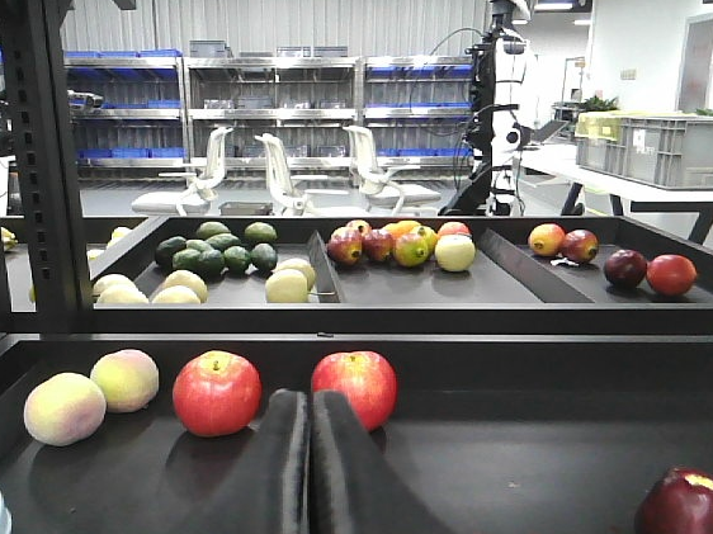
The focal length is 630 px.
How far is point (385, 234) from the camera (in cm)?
140.8
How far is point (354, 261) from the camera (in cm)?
137.6
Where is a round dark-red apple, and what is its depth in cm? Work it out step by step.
Pixel: (363, 376)
Edges: (325, 357), (393, 406)
Size in pixels = sqrt((393 - 325)**2 + (406 - 357)**2) = 84 px
True size ~ 9.4 cm
Depth = focal length * true size / size in pixels = 630 * 9.4 / 84 = 70.5 cm
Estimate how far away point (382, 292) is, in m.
1.204
